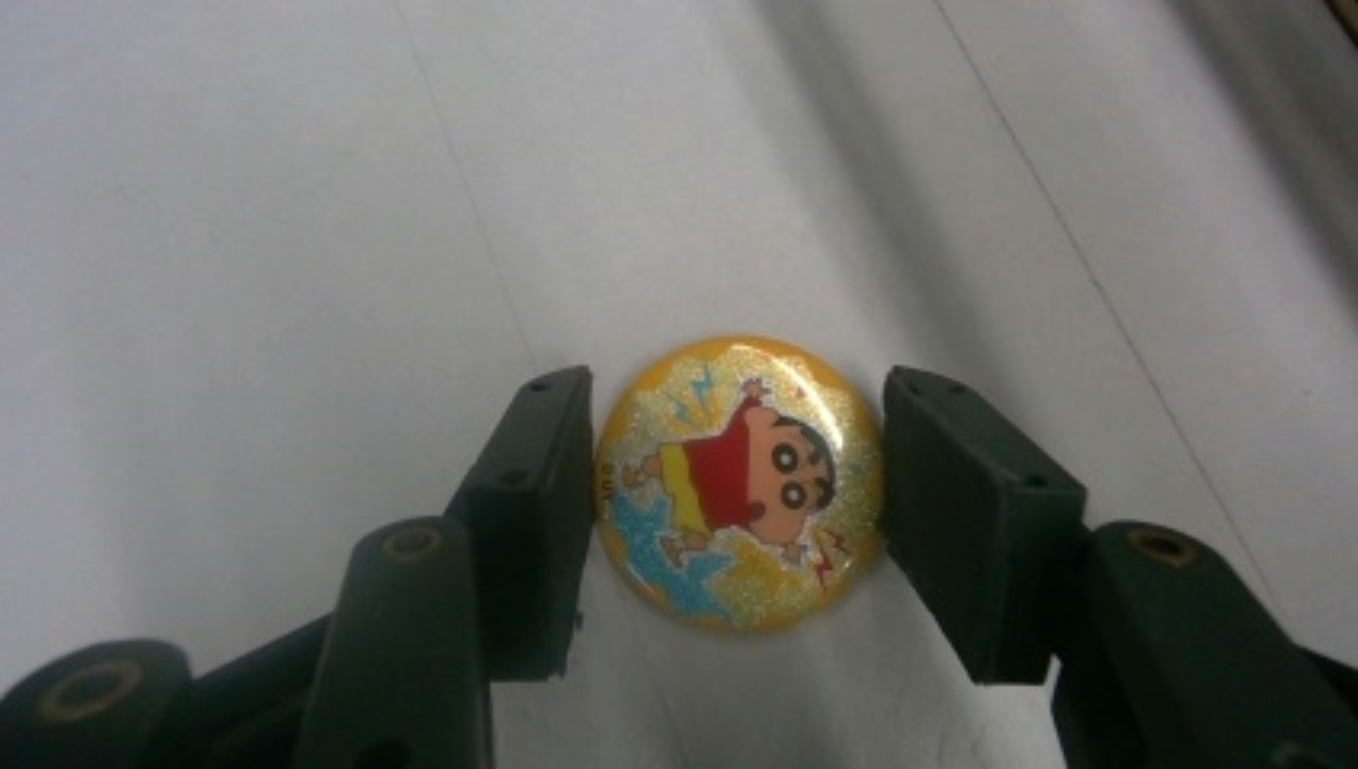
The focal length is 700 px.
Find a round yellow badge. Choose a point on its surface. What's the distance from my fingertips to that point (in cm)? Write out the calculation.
Where the fingertips would meet: pixel (733, 424), depth ≈ 11.2 cm
Round yellow badge: pixel (738, 482), depth ≈ 8.6 cm
Ahead = object depth - fingertip depth = 8.6 - 11.2 = -2.6 cm
Right of the fingertips ≈ -0.1 cm
Down from the fingertips ≈ 0.6 cm
Straight-line distance = sqrt(ahead^2 + right^2 + down^2) = sqrt((-2.6)^2 + (-0.1)^2 + 0.6^2) = 2.7 cm
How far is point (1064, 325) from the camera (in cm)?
11.5
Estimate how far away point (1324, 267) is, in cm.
11.6
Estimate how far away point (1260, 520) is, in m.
0.108
